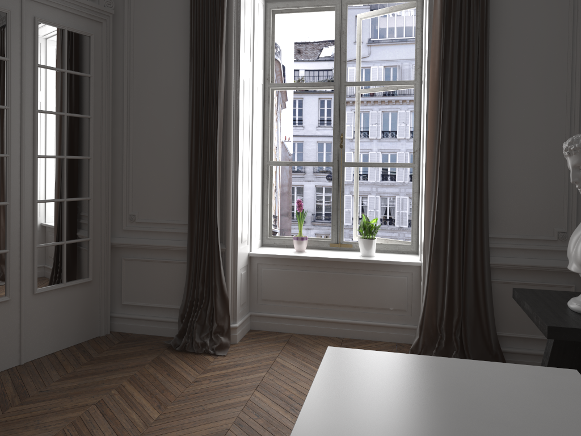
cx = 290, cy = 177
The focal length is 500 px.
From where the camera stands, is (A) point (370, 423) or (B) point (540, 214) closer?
(A) point (370, 423)

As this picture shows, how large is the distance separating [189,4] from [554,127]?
301 centimetres

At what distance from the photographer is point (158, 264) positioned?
429cm

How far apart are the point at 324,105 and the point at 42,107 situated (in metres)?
4.47

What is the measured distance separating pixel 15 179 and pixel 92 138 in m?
0.72

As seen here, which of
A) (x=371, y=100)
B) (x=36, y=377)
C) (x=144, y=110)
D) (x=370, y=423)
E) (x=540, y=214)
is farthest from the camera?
(x=371, y=100)

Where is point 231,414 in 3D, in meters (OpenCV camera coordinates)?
(-0.35, 1.39, 2.95)

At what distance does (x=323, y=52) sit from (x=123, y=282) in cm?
461

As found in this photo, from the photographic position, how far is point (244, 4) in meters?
4.19

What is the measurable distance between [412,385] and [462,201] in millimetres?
2171

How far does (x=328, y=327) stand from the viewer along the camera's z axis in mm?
4322

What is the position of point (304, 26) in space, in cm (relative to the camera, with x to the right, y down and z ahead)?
(21, -226, 750)

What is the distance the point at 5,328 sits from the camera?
351 cm

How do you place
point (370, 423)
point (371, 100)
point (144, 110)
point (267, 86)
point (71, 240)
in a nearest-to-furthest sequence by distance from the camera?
1. point (370, 423)
2. point (71, 240)
3. point (144, 110)
4. point (267, 86)
5. point (371, 100)

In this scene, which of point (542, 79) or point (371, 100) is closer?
point (542, 79)

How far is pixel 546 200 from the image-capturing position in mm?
3614

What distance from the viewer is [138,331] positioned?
4310 mm

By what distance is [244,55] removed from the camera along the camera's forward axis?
4212 millimetres

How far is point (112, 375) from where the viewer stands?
3.46 m

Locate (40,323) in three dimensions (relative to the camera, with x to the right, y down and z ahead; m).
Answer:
(-1.87, 1.09, 3.75)

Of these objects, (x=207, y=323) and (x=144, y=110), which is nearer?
(x=207, y=323)

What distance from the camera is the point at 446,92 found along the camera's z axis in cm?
365

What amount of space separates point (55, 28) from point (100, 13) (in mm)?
461
